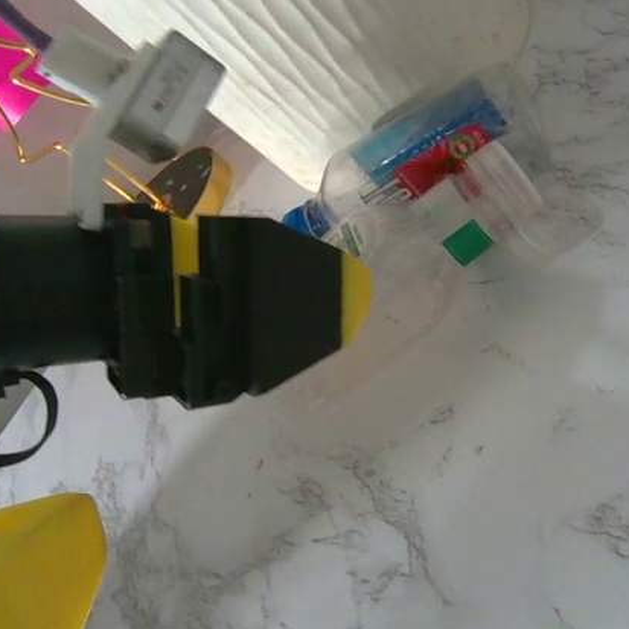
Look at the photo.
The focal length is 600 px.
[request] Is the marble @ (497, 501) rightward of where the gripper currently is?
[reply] Yes
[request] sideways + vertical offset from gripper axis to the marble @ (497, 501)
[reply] 3.9 cm to the right / 9.9 cm down
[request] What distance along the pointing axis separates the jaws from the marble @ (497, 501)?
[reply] Roughly 11.1 cm
